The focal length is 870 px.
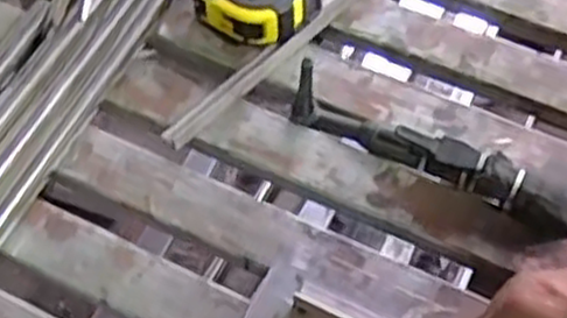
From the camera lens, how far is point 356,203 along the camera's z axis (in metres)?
0.68

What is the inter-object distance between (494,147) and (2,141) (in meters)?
0.40

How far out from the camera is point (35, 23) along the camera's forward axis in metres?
0.74

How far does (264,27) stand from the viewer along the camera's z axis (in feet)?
2.37

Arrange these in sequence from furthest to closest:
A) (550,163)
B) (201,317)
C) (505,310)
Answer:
1. (550,163)
2. (201,317)
3. (505,310)

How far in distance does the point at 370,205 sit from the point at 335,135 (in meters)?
0.07

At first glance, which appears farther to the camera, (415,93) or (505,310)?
(415,93)

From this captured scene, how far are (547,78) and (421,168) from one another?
5.55 inches

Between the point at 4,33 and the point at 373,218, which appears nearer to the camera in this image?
the point at 373,218

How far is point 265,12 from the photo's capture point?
708mm

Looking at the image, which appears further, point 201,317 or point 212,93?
point 212,93

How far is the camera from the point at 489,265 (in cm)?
66.0

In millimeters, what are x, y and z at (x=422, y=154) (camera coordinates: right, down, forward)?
(107, -4, 673)

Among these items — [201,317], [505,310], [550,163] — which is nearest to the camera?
[505,310]

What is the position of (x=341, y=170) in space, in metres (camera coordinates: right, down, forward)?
(0.046, 0.009, 0.690)

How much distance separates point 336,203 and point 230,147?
9.8 centimetres

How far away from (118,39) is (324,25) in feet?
0.59

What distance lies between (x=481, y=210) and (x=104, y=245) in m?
0.29

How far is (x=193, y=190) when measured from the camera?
2.256 ft

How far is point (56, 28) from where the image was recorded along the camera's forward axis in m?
0.72

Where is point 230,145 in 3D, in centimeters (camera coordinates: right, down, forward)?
(-4.3, -1.1, 70.6)

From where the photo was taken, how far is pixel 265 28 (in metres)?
0.72

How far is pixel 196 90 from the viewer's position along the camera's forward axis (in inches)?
28.77
